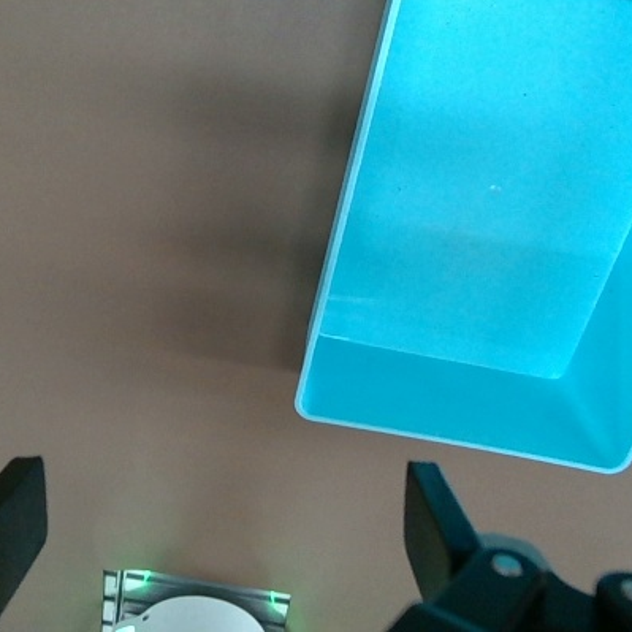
The left-right offset of the blue box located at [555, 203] with respect to the end effector is 22.9 centimeters to the right.
Moving straight along its axis, the tool tip reaches the level of the blue box after 30.7 centimeters.
